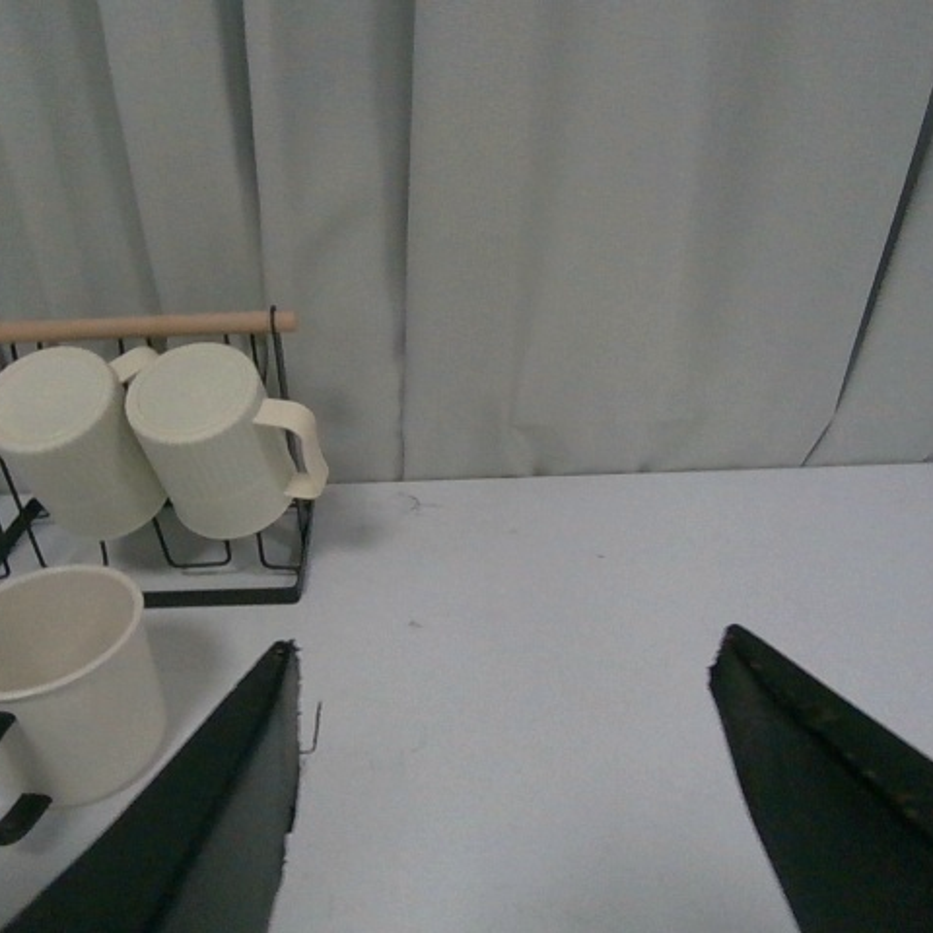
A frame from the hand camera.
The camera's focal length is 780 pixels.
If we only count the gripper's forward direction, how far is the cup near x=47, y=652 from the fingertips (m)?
0.237 m.
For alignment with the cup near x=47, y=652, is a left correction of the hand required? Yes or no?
Yes.
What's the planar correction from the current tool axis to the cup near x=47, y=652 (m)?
Left 0.205 m, down 0.222 m.
